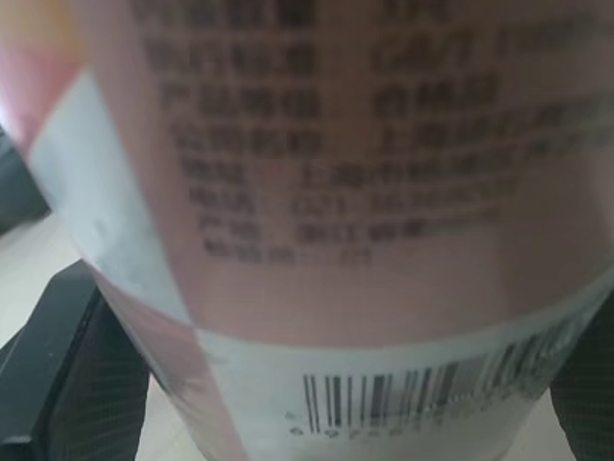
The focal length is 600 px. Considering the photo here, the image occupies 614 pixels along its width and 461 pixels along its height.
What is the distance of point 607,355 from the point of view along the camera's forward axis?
0.227ft

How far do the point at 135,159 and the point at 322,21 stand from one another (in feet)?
0.066

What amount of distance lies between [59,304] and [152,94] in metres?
0.034

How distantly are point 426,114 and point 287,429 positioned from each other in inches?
1.36

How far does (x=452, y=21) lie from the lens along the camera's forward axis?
0.038 m

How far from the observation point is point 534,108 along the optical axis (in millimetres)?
43

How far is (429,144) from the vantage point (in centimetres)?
4.4

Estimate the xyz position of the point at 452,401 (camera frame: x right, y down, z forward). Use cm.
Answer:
(1.4, 1.6, 5.8)

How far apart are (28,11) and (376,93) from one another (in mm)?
26

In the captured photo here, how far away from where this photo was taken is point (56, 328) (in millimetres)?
63

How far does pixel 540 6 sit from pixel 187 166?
0.028 metres

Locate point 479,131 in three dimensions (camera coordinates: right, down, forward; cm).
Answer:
(1.2, -0.7, 4.3)

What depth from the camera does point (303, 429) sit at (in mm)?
59

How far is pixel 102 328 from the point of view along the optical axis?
0.066 meters

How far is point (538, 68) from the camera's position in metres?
0.041

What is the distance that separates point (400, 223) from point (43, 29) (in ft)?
0.103

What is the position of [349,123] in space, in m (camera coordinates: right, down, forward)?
(0.003, -0.008, 0.042)

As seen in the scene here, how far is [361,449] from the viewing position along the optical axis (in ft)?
0.200
